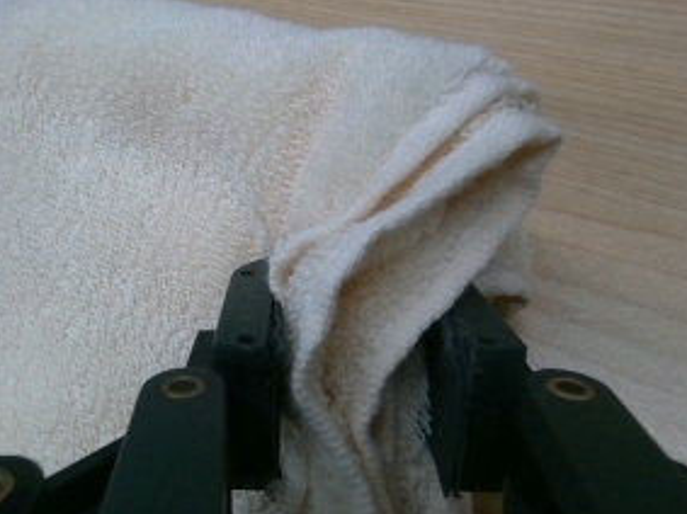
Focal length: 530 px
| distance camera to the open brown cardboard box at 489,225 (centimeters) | Not found. |
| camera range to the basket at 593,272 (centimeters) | No basket visible. |
| depth reading for point 251,3 (centimeters) | 19.1 |
| towel in frame | Y. |
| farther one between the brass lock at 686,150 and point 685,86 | Brass lock not found. |
